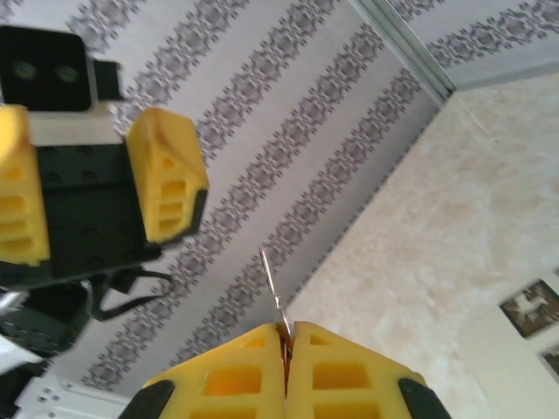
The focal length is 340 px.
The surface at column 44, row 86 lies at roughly 17.6 cm from the camera.
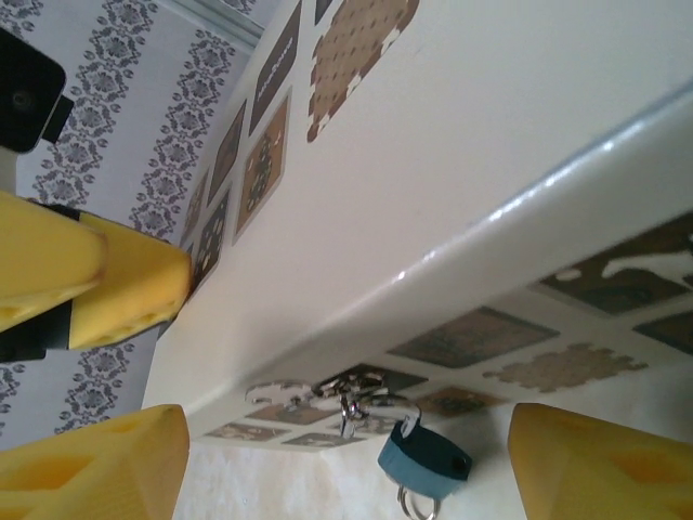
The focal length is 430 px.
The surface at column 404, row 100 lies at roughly 7.1 cm from the camera.
